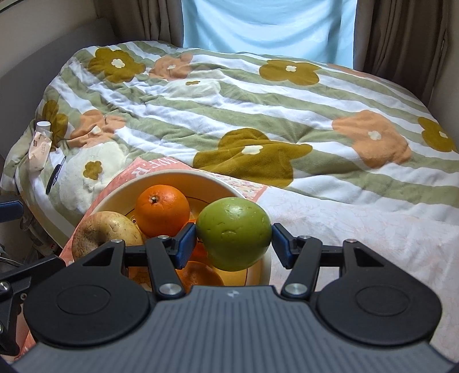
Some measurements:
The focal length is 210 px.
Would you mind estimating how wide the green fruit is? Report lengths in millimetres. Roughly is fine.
44 mm
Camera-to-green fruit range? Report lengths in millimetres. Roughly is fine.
118 mm
